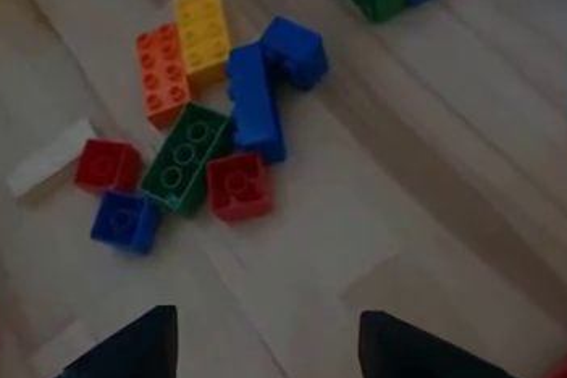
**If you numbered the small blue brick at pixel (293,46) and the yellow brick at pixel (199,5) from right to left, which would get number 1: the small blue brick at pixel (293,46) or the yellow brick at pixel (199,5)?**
the small blue brick

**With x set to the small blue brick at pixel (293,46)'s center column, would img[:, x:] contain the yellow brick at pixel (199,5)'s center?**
no

